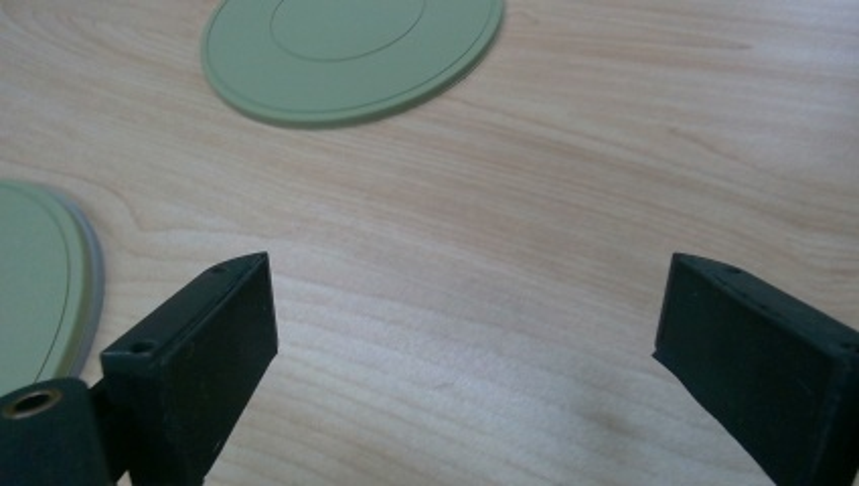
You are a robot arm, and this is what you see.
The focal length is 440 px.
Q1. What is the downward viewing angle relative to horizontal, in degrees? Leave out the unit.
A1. 60

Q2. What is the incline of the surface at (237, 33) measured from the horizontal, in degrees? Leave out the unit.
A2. 2

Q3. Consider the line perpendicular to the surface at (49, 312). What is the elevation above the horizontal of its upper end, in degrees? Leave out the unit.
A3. 88

